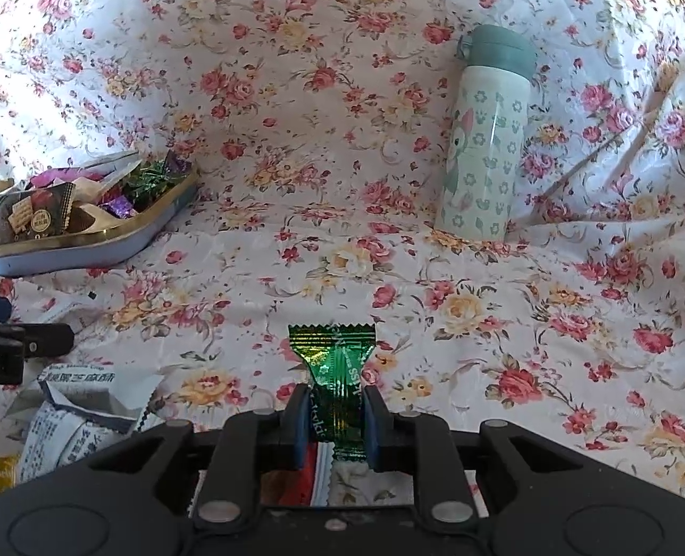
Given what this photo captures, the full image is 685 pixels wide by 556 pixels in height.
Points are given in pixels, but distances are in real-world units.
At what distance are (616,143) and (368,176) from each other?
0.803 feet

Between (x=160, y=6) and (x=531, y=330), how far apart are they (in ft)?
1.281

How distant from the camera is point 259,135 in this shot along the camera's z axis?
0.390 meters

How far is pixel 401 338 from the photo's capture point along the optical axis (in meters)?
0.202

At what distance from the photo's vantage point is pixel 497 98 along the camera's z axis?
27.7 centimetres

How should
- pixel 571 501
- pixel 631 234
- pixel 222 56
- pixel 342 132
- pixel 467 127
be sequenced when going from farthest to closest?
pixel 342 132 → pixel 222 56 → pixel 467 127 → pixel 631 234 → pixel 571 501

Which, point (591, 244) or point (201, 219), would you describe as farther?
point (201, 219)

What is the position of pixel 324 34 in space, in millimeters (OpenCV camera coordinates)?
(-15, -218, 306)

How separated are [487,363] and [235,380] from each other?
0.122 metres

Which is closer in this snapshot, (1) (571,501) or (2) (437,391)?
(1) (571,501)

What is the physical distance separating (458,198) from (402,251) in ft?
0.269

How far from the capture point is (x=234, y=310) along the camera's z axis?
22.4cm

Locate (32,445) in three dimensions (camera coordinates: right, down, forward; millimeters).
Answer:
(-117, 61, 105)

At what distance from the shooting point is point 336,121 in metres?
0.375

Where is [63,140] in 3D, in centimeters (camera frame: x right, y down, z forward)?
(-35.4, -18.3, 39.3)

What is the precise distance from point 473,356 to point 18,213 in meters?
0.358

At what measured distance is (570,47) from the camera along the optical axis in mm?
254

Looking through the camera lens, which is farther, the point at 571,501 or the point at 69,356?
the point at 69,356

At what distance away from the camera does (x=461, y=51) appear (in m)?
0.298

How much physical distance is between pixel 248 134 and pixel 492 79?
0.247m

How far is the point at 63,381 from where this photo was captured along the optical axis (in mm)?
138

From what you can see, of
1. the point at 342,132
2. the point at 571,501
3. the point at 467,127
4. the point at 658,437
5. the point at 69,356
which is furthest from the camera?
the point at 342,132

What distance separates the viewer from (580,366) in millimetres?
179
